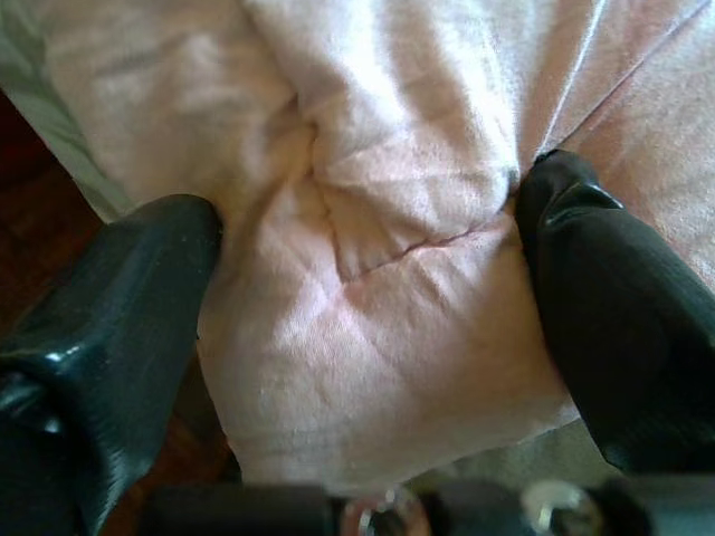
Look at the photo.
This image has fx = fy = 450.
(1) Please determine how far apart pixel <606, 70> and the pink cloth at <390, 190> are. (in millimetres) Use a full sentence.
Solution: The segment joining pixel <606, 70> and the pink cloth at <390, 190> has a length of 53mm.
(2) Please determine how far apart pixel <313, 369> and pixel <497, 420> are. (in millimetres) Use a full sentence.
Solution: The segment joining pixel <313, 369> and pixel <497, 420> has a length of 38mm.
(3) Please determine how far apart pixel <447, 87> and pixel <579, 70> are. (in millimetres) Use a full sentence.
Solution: The segment joining pixel <447, 87> and pixel <579, 70> has a length of 29mm.
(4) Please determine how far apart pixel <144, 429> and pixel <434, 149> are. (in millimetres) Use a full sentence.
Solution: The segment joining pixel <144, 429> and pixel <434, 149> has a length of 68mm.
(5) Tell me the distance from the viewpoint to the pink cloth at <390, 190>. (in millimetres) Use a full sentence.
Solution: In this image, the depth of the pink cloth at <390, 190> is roughly 83mm.
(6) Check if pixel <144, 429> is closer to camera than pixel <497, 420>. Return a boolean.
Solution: true
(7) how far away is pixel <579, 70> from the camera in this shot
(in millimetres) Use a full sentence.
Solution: Looking through the camera, pixel <579, 70> is about 90mm away.
